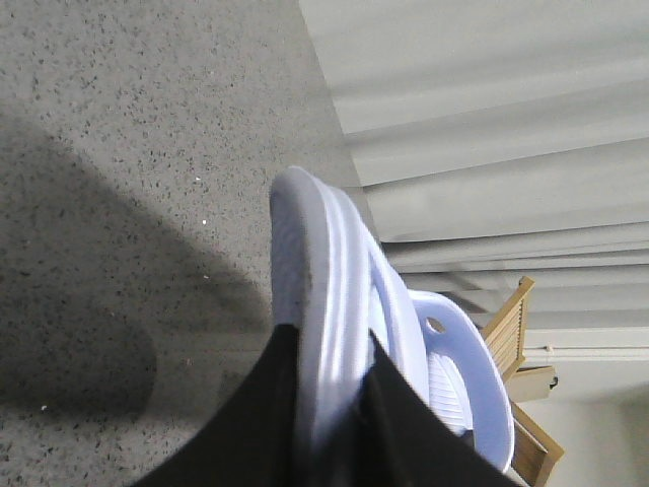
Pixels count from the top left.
In this picture, how far from the camera is the spot at (400, 191)?
About 33.5 inches.
What's the range from the camera to the spot at (100, 182)?
The spot at (100, 182) sits about 9.1 inches away.
In this picture, how far from the camera is the spot at (188, 456)?
Somewhere near 2.6 inches.
How much is the distance from the spot at (188, 456) to the spot at (221, 100)?
It's about 12.1 inches.
